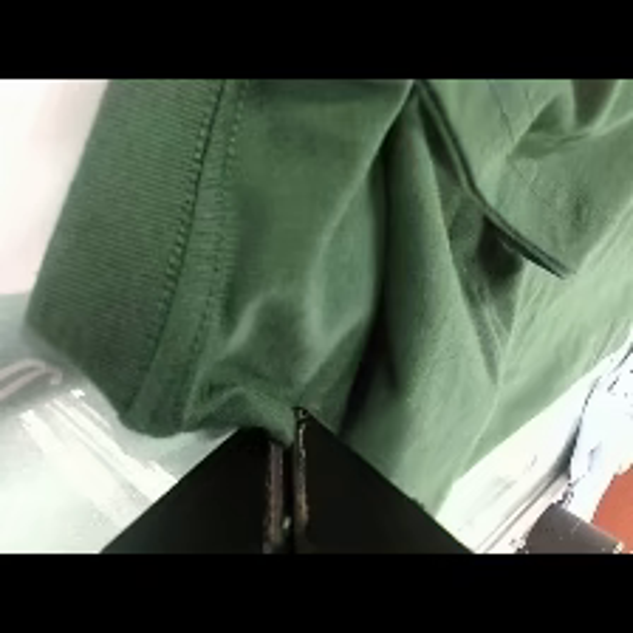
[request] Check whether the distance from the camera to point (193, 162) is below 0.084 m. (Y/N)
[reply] N
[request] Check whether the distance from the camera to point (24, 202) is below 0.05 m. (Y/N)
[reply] N
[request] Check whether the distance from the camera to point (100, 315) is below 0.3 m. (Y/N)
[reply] Y
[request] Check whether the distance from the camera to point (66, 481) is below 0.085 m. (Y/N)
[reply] N
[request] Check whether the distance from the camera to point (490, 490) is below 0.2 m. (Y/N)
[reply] N
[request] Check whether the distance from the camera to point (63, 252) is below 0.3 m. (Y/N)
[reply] Y
